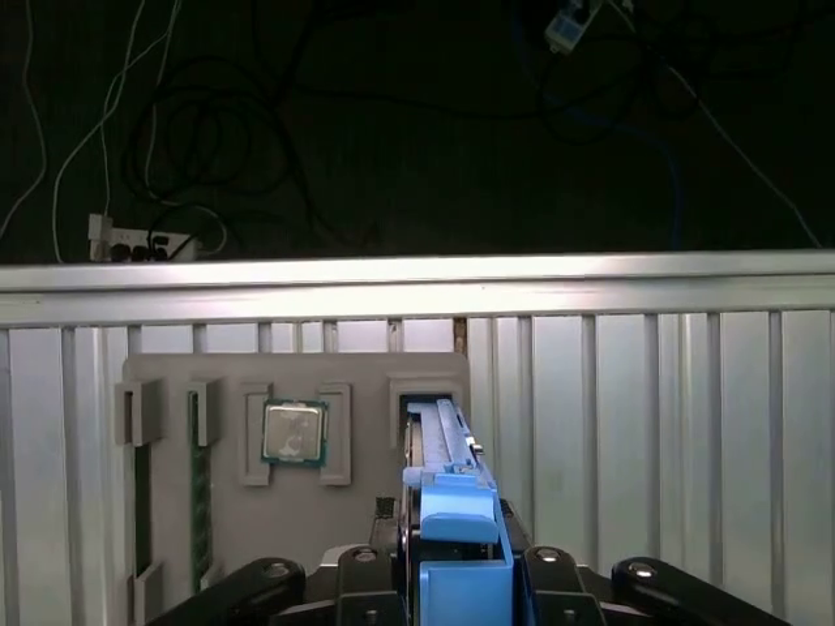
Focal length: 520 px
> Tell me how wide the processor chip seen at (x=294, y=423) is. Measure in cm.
3.4 centimeters.
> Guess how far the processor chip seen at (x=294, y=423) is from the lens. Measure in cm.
29.6 centimeters.
